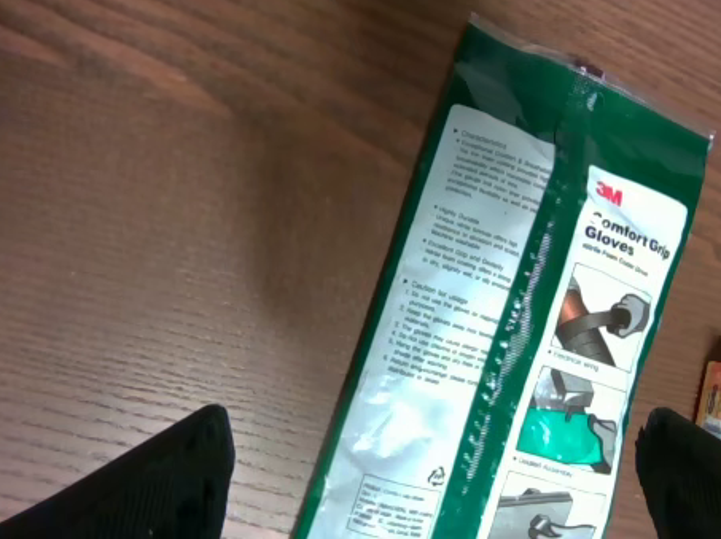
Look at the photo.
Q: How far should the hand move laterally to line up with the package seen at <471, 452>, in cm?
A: right by 1.7cm
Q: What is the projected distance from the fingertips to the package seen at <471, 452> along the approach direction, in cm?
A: 8.7cm
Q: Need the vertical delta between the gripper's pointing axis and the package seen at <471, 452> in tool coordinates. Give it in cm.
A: down by 9.8cm
